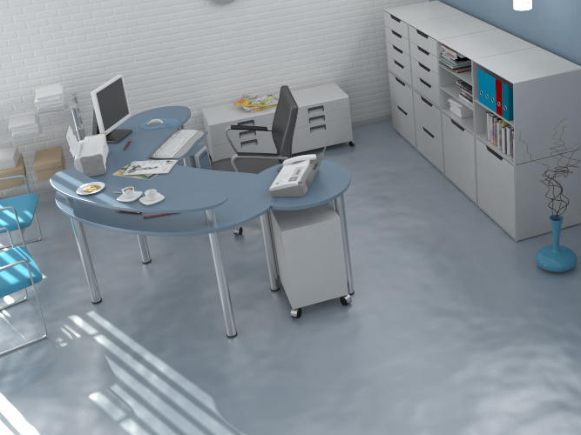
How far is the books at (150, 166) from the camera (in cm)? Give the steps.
Edge pixels: (123, 174), (177, 160)
True size ~ 35.9 cm
Apparent size = sqrt((177 - 123)**2 + (174 - 160)**2) = 56 px
Focal length ~ 770 px
Depth = focal length * true size / apparent size = 770 * 35.9 / 56 = 493.6 cm
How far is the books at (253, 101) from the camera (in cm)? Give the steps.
Edge pixels: (235, 102), (278, 101)
True size ~ 37.2 cm
Apparent size = sqrt((278 - 235)**2 + (102 - 101)**2) = 43 px
Depth = focal length * true size / apparent size = 770 * 37.2 / 43 = 666.1 cm
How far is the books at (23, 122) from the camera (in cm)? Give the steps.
Edge pixels: (8, 125), (37, 119)
True size ~ 23.5 cm
Apparent size = sqrt((37 - 8)**2 + (125 - 119)**2) = 30 px
Depth = focal length * true size / apparent size = 770 * 23.5 / 30 = 603.2 cm
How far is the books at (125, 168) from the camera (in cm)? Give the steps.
Edge pixels: (118, 169), (156, 174)
True size ~ 24.8 cm
Apparent size = sqrt((156 - 118)**2 + (174 - 169)**2) = 38 px
Depth = focal length * true size / apparent size = 770 * 24.8 / 38 = 502.5 cm
